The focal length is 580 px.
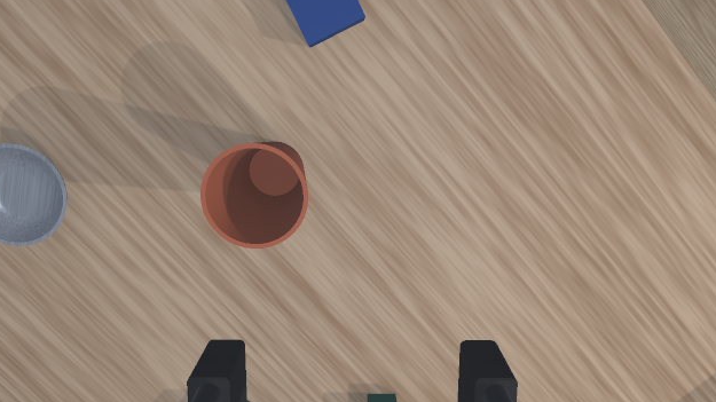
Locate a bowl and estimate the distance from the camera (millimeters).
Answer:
(23, 195), 464 millimeters

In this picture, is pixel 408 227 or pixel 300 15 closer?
pixel 300 15

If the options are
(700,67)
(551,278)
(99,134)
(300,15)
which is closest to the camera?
(300,15)

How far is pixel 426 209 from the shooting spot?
18.85 inches

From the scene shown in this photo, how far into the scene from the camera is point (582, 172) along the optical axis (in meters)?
0.476

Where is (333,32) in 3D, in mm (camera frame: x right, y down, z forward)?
(-17, -122, 423)

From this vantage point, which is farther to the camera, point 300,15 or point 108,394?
point 108,394

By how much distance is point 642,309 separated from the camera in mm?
501

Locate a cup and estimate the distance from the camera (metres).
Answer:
(256,194), 0.455 metres

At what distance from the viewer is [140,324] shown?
492 mm

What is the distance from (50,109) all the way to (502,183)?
0.363 metres

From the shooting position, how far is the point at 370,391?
50.9 centimetres

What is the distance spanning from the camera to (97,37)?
1.461ft

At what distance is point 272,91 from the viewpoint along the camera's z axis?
1.498 feet

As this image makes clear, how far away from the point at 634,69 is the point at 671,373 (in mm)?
267

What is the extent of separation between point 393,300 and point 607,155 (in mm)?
212

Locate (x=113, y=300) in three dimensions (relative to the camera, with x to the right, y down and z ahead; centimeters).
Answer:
(-20.4, 8.3, 48.7)

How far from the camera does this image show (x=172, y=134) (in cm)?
46.1

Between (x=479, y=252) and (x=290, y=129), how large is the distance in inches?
7.31
